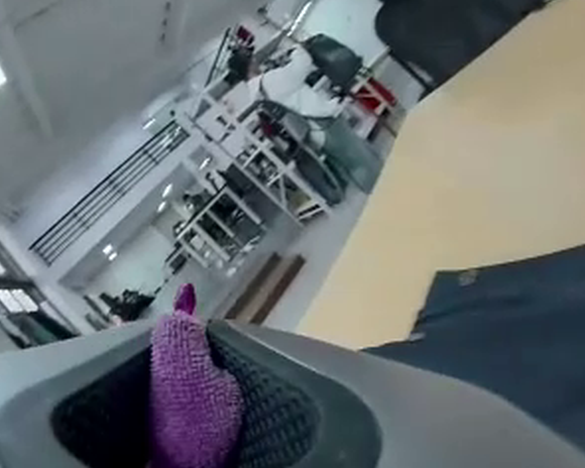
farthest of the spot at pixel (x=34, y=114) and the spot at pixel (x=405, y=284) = The spot at pixel (x=34, y=114).
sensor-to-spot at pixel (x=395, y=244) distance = 46.8 cm.
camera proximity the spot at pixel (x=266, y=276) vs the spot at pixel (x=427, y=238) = The spot at pixel (x=427, y=238).
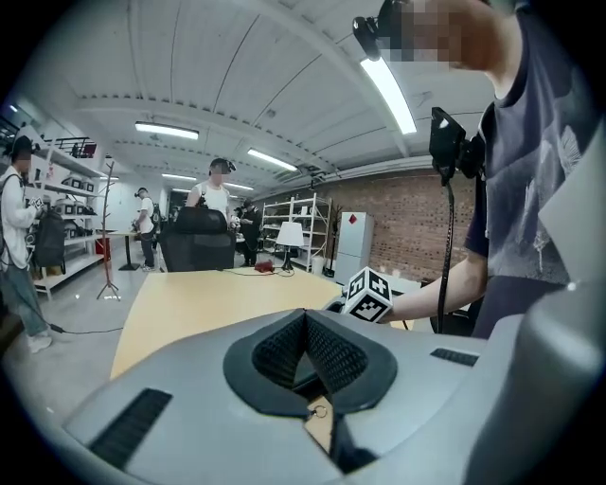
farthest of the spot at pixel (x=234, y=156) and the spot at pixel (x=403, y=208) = The spot at pixel (x=234, y=156).
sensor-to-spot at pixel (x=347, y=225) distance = 281.8 cm.
